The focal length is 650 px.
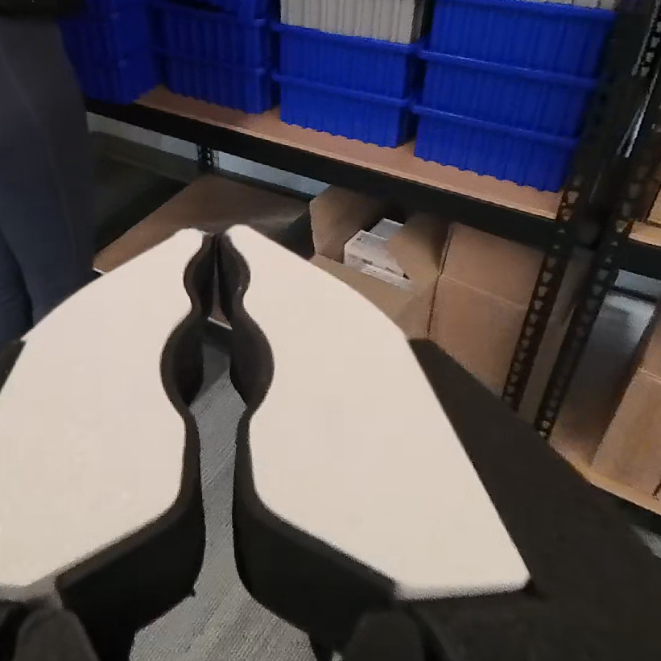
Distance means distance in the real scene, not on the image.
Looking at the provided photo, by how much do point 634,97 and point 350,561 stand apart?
0.992 m

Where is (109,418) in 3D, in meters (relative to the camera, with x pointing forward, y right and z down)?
(0.080, -0.029, 0.011)

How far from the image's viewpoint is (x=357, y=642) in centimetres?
6.3

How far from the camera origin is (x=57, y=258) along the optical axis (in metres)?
1.007

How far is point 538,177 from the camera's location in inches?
42.77

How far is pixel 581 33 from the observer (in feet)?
3.032

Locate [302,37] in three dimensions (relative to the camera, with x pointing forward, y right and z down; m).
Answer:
(1.108, -0.059, -0.518)

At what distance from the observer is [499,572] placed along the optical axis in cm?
7.1

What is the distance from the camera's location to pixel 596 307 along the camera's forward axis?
3.678 feet

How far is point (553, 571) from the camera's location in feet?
0.236

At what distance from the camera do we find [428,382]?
93 millimetres

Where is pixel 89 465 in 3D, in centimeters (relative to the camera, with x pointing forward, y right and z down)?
(7.4, -2.9, 1.6)

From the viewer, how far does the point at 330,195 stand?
132.4cm
